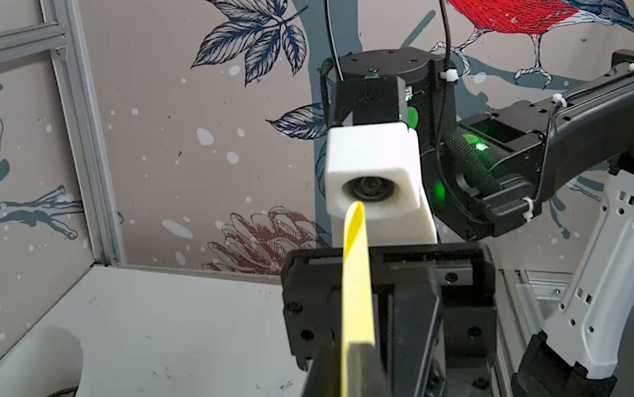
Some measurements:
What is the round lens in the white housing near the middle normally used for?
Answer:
It is normally used to capture images as part of a camera.
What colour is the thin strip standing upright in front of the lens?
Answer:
The thin strip is yellow.
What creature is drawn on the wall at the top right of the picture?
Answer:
A bird
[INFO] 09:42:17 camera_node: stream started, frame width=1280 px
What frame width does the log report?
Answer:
1280 px
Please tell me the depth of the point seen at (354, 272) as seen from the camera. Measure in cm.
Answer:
11.4
